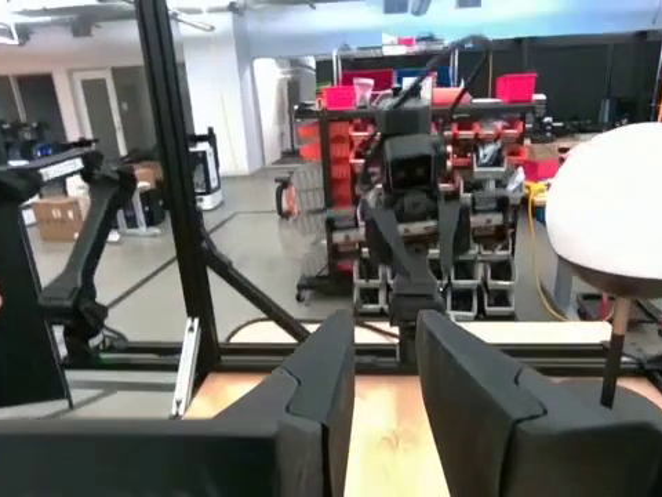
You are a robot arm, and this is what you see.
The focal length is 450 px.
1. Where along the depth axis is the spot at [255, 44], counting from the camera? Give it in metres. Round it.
5.0
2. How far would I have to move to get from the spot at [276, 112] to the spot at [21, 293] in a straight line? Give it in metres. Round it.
4.0
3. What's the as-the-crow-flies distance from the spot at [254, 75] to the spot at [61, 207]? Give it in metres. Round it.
2.6
